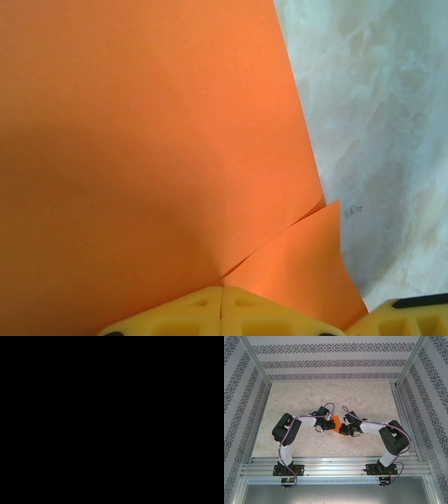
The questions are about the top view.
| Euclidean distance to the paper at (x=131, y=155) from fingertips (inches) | 2.1 |
